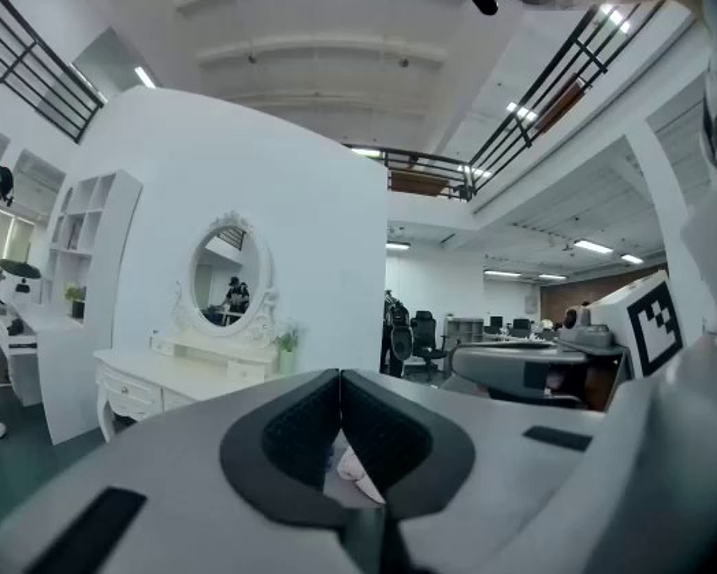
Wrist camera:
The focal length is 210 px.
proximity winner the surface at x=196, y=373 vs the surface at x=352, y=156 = surface at x=196, y=373
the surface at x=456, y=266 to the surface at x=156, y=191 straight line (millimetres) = 4877
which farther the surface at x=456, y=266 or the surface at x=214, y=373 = surface at x=456, y=266
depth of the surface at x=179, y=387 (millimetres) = 603
